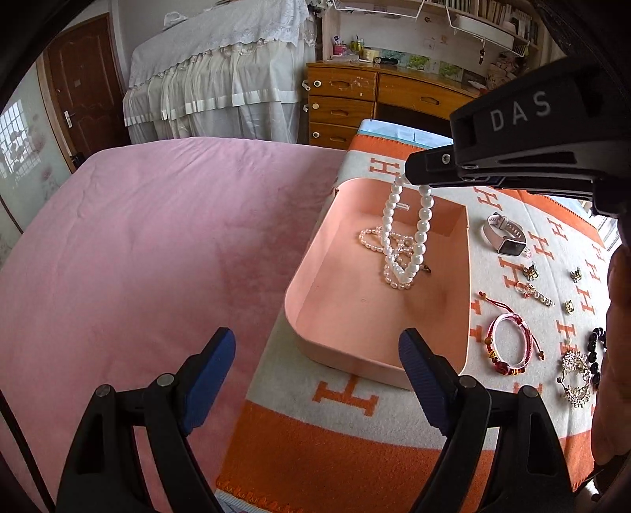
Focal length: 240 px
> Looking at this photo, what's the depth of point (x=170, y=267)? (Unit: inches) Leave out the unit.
15.4
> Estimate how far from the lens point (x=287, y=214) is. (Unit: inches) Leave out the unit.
18.2
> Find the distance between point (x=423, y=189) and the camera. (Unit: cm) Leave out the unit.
12.4
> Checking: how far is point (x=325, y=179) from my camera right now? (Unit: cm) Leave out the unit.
52.7
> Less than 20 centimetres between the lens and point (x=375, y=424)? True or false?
true
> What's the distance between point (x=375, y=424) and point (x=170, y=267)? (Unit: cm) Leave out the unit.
41.0
